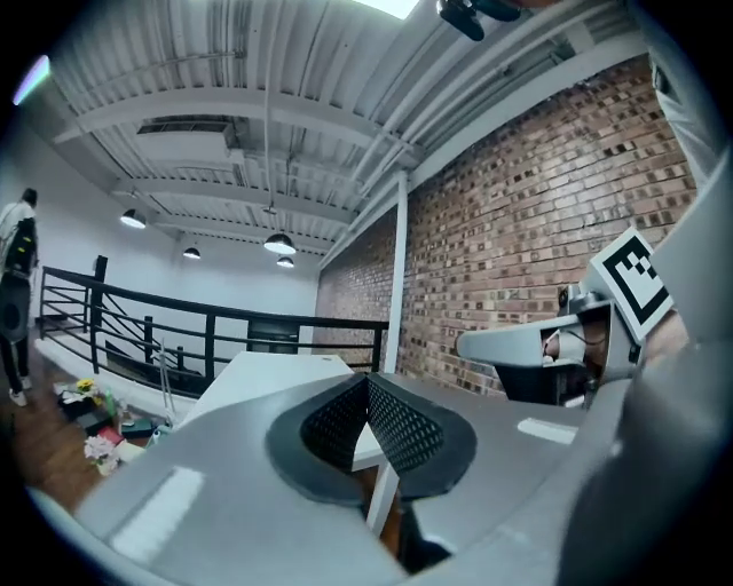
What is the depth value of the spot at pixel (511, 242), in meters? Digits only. 0.750
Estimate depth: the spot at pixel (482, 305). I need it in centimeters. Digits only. 87.9
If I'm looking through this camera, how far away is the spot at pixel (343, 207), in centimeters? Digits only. 318.8
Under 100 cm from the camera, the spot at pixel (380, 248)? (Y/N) N
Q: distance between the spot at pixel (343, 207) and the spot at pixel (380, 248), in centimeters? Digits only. 161.6
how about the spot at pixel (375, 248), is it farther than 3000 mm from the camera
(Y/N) N
